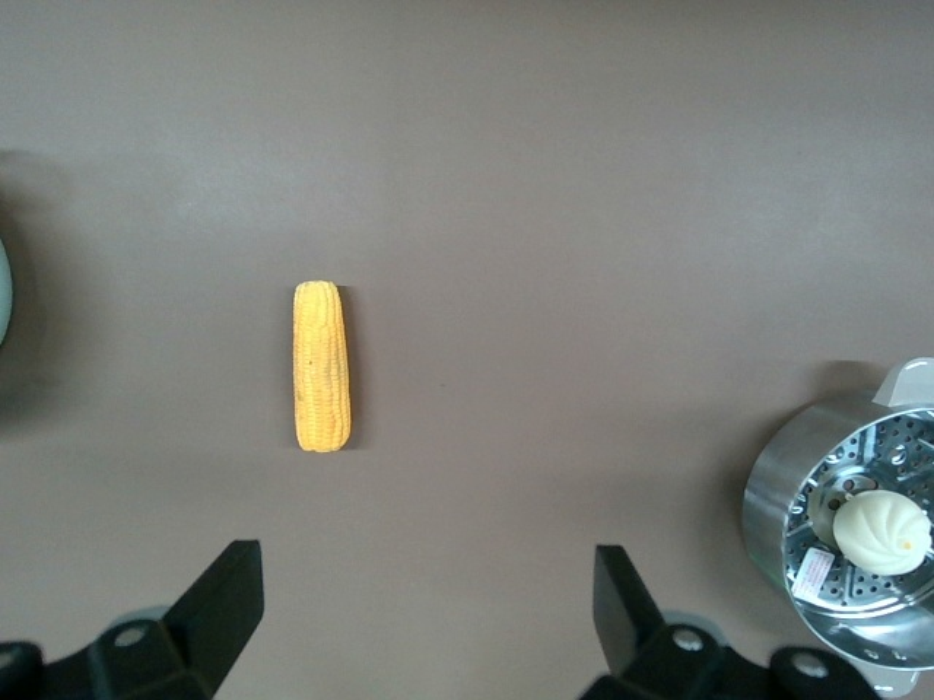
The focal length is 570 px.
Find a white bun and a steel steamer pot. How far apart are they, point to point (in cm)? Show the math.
White bun: pixel (877, 527), depth: about 50.7 cm
Steel steamer pot: pixel (772, 511), depth: about 50.0 cm
Offset across the image: about 10.2 cm
Depth offset = 50.7 - 50.0 = 0.7 cm
Straight-line distance = sqrt(offset across the image^2 + depth offset^2) = sqrt(10.2^2 + 0.7^2) = 10.2 cm
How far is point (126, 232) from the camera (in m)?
0.525
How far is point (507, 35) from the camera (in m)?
0.503
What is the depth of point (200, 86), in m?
0.508
